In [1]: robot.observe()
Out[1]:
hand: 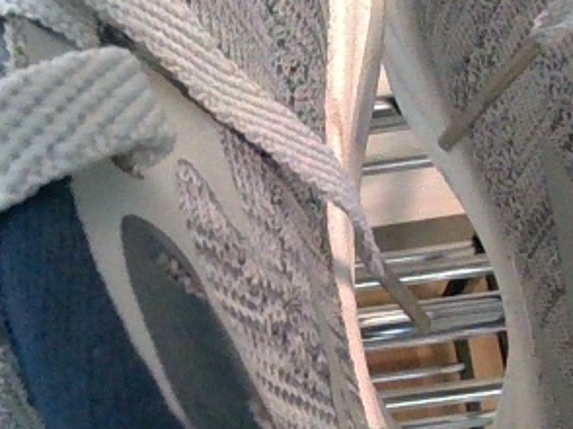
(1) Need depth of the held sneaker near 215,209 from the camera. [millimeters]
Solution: About 69 millimeters.
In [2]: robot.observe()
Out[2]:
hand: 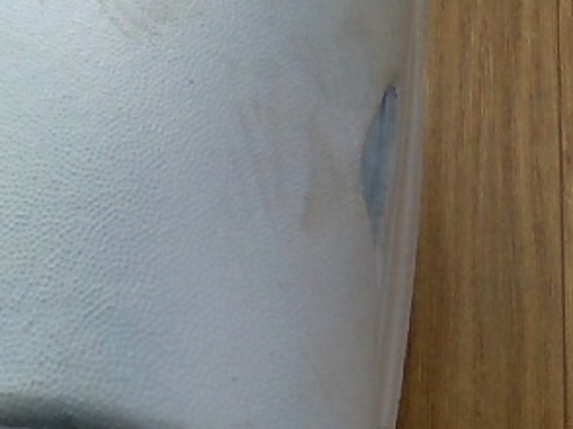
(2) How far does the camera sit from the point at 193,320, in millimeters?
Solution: About 70 millimeters.
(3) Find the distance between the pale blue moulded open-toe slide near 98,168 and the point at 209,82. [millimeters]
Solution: About 15 millimeters.
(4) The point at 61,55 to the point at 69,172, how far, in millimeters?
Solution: About 14 millimeters.
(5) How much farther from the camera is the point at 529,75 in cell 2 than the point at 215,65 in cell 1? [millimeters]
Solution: 110 millimeters.
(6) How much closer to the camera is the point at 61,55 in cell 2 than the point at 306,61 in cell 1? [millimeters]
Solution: 27 millimeters.
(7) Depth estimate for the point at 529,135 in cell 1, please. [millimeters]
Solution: About 121 millimeters.
